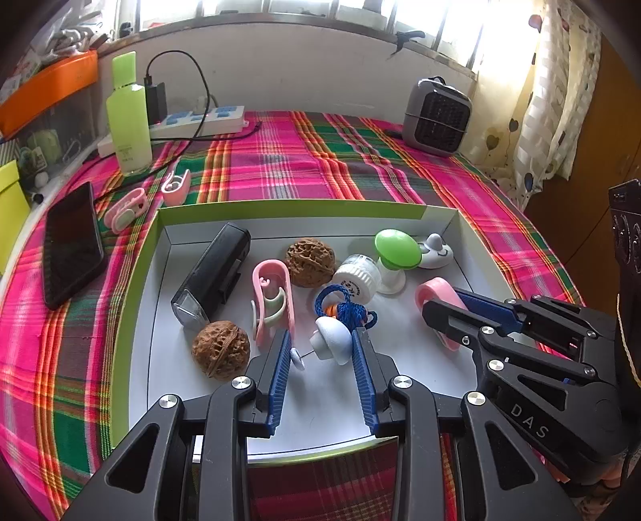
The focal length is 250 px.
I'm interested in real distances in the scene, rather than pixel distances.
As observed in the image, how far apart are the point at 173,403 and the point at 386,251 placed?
0.443 ft

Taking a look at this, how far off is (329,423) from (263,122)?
413 mm

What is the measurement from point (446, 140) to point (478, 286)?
0.31 metres

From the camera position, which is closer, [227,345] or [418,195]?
[227,345]

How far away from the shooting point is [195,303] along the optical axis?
111 mm

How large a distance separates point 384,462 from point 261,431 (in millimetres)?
81

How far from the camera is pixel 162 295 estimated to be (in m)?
0.14

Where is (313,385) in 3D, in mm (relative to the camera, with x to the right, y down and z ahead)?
(-4, 60, 121)

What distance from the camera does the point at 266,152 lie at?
272 millimetres

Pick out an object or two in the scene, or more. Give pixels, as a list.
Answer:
- blown-out window [304,5]

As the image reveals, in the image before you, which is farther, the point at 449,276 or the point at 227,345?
the point at 449,276

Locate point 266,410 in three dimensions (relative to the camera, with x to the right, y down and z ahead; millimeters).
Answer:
(-18, 45, 70)

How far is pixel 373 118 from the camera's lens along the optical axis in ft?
1.70

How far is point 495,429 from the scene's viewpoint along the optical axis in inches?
1.93

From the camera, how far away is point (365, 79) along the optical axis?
433 mm

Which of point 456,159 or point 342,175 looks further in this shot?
point 456,159

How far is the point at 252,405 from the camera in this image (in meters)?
0.07

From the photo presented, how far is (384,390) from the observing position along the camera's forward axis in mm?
74
